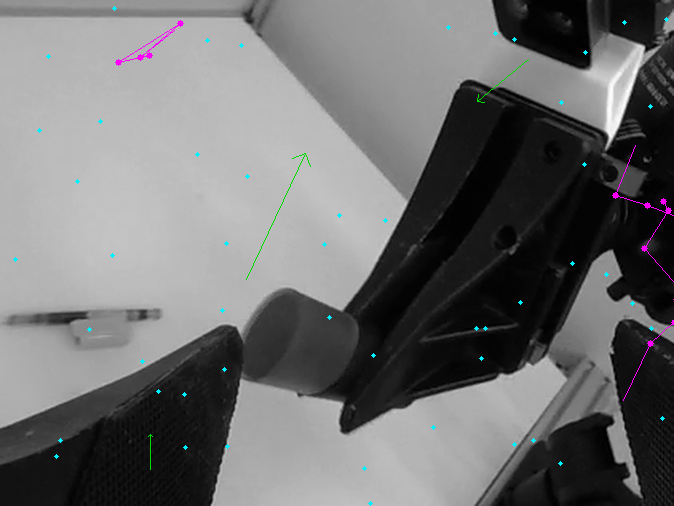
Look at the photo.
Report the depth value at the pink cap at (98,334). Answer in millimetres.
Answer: about 488 mm
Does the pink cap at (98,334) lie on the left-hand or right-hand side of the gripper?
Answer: left
